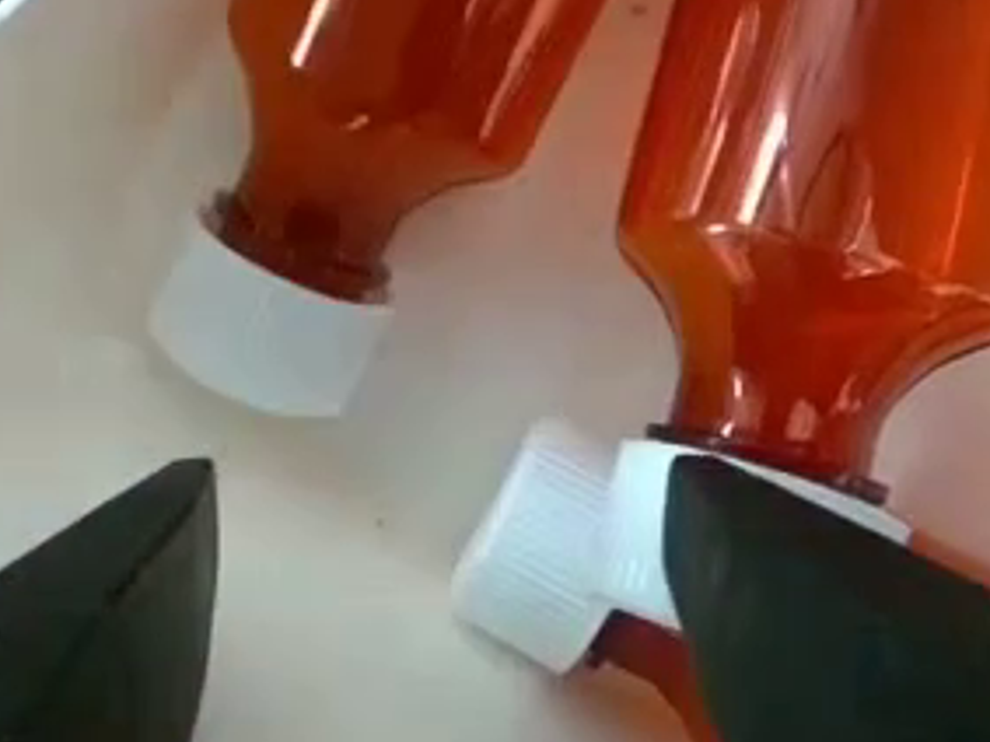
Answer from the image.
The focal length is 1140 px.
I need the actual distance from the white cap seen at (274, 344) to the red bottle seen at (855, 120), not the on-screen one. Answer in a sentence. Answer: The red bottle seen at (855, 120) lies at a distance from the white cap seen at (274, 344) of about 67 millimeters.
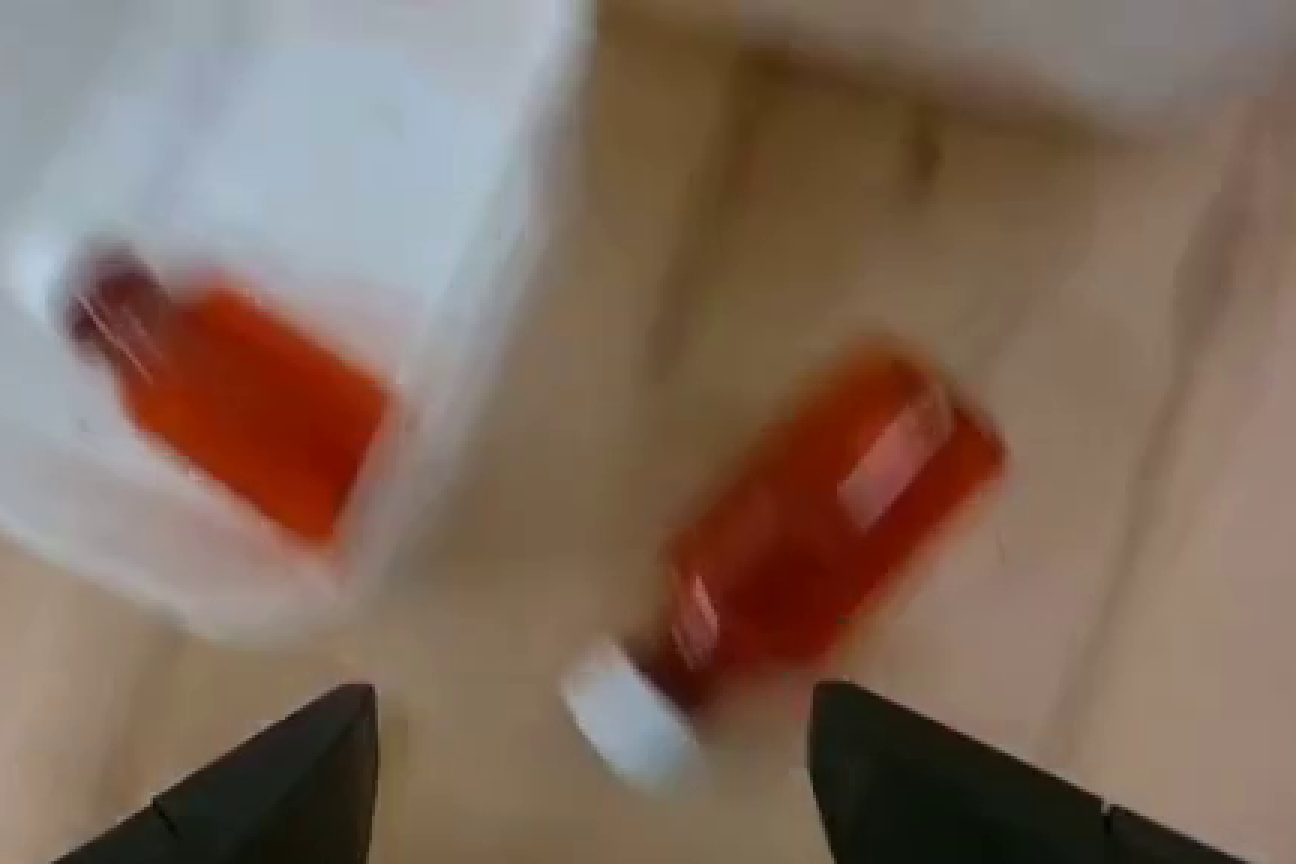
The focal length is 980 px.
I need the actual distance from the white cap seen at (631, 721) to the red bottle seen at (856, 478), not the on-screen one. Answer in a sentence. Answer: The red bottle seen at (856, 478) lies at a distance from the white cap seen at (631, 721) of about 69 millimeters.
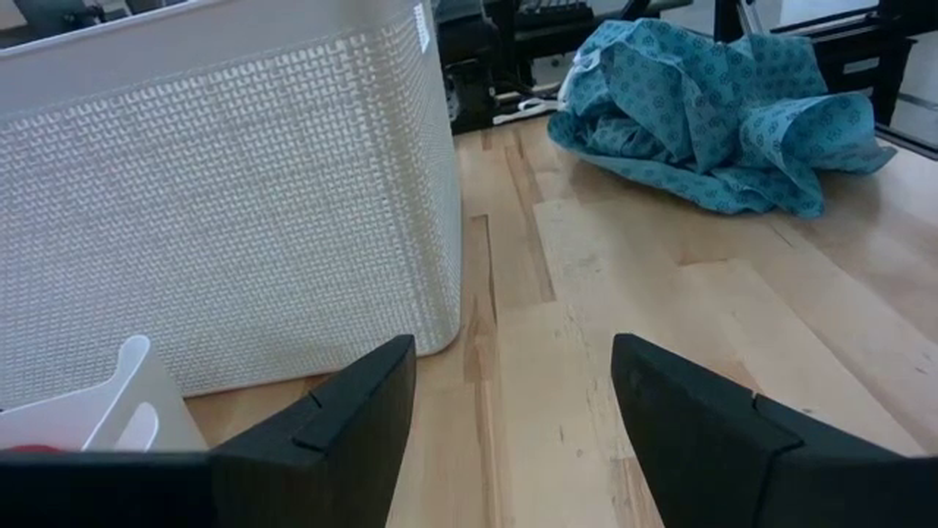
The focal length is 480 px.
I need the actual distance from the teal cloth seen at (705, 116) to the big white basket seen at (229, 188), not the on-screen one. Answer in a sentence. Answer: The big white basket seen at (229, 188) lies at a distance from the teal cloth seen at (705, 116) of about 349 millimeters.
